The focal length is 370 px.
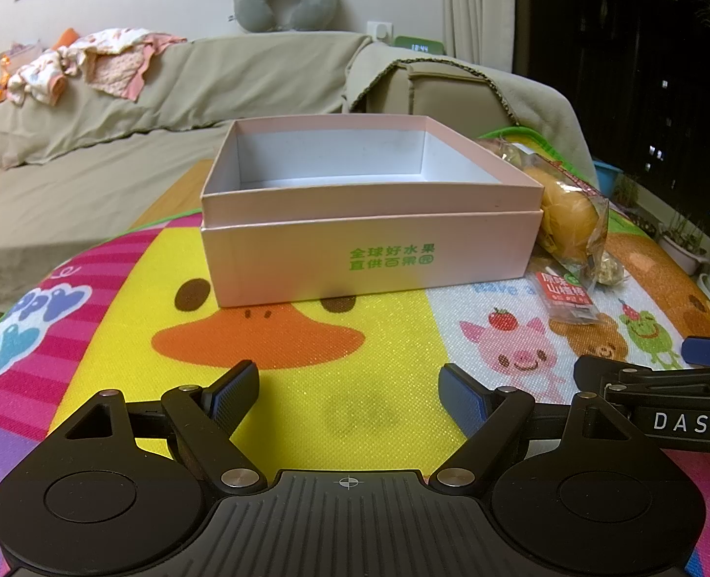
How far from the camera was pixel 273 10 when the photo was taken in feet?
2.981

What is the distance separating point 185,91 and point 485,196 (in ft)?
3.549

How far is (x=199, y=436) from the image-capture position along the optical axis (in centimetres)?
7.1

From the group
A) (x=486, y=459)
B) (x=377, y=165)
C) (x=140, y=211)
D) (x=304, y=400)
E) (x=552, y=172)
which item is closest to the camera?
(x=486, y=459)

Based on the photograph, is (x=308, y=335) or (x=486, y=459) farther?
(x=308, y=335)

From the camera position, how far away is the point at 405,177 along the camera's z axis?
33.2 centimetres

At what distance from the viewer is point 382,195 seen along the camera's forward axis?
0.517ft

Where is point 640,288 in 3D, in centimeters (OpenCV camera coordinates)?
(23.0, 0.4, 21.8)

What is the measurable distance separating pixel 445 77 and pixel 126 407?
44.0 centimetres

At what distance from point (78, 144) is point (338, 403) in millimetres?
1428

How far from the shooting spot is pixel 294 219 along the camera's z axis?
0.157m

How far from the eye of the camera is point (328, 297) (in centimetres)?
19.1

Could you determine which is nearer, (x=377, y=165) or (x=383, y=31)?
(x=377, y=165)

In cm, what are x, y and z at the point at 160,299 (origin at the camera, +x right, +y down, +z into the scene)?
(-12.1, 0.8, 19.7)

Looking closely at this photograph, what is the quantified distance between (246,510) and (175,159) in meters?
0.751

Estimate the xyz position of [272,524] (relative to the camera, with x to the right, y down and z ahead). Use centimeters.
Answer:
(-1.3, 3.6, 4.4)

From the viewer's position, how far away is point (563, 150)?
378mm

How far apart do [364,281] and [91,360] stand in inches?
6.31

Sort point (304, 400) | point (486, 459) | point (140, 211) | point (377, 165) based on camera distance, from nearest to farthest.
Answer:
point (486, 459) < point (304, 400) < point (377, 165) < point (140, 211)

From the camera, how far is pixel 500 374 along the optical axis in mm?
162

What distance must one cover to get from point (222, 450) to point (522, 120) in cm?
45.1

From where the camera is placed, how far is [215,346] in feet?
0.563
